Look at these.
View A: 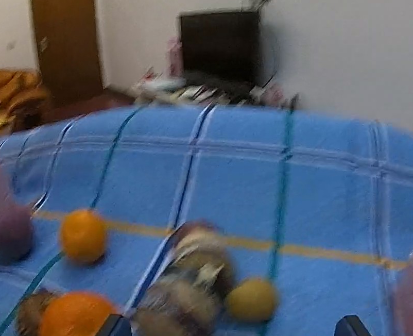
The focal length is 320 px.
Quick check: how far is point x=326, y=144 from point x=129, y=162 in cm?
Straight line: 17.1 cm.
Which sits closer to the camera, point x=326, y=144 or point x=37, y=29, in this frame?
Point x=326, y=144, it seems.
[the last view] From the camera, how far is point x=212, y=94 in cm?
184.5 cm from the camera.
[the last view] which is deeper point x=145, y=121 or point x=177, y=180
Point x=145, y=121, by depth.
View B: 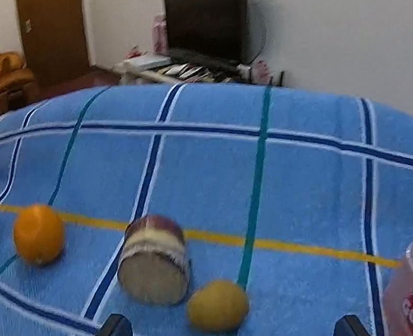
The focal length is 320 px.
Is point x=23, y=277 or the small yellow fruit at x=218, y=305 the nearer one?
The closer one is the small yellow fruit at x=218, y=305.
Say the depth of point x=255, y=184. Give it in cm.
It's 21.2 cm away.
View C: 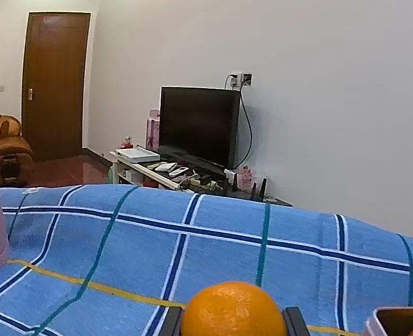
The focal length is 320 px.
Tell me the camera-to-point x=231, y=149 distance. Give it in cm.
Maybe 175.5 cm.
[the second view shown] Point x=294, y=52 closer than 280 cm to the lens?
yes
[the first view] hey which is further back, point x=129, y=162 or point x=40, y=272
I'd go with point x=129, y=162.
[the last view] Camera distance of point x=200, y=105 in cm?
192.8 cm, roughly.
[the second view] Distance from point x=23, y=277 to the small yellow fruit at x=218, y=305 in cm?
My estimate is 13.3 cm.
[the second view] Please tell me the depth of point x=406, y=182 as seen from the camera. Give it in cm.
It's about 19.4 cm away.
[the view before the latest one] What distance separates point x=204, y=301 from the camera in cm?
About 13.5 cm.
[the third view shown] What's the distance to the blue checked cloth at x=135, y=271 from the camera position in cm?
Roughly 27.7 cm from the viewpoint.
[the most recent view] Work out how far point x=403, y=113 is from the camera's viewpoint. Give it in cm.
Roughly 110.7 cm from the viewpoint.
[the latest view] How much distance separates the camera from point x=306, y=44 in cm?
Point x=306, y=44 sits about 147.3 cm away.
